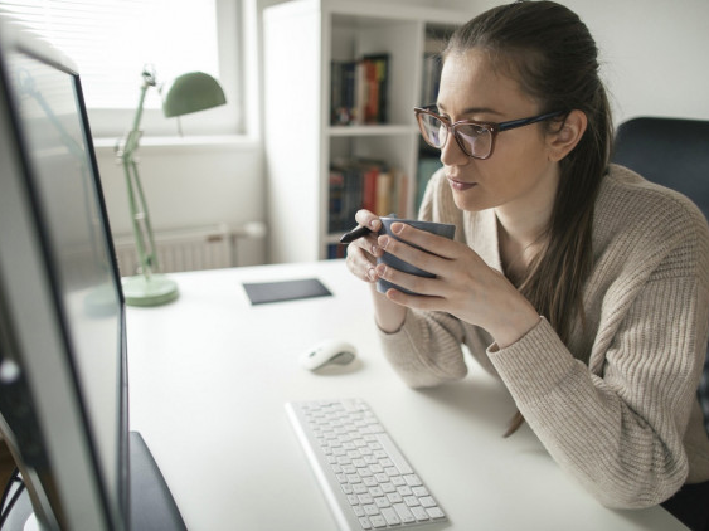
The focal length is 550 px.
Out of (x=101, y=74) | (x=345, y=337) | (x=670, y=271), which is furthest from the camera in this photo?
(x=101, y=74)

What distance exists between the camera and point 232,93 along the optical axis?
2311mm

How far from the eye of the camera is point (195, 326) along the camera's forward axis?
45.2 inches

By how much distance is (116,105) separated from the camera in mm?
2076

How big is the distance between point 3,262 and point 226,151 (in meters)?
2.04

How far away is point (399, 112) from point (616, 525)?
68.7 inches

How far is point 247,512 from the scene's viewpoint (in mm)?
651

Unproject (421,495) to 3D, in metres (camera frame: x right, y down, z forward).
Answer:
(0.08, 0.29, 0.68)

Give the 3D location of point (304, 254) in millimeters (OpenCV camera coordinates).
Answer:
(-200, -42, 2161)

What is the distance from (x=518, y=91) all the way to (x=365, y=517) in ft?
1.95

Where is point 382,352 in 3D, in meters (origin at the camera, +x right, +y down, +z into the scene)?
(0.05, 0.17, 1.07)

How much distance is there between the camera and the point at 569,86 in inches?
31.4

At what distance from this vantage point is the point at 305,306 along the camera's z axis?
4.18 ft

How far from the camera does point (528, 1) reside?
2.64 feet

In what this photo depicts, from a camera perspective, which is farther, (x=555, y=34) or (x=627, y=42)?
(x=627, y=42)

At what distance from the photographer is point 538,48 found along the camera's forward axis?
774 mm

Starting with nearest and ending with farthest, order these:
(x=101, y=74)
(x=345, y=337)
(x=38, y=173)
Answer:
1. (x=38, y=173)
2. (x=345, y=337)
3. (x=101, y=74)

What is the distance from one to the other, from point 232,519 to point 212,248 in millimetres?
1638

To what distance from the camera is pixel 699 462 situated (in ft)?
2.86

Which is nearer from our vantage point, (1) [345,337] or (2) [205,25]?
(1) [345,337]

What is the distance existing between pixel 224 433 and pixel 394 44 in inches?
68.8

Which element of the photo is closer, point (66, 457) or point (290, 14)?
point (66, 457)

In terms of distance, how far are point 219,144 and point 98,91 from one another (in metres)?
0.47
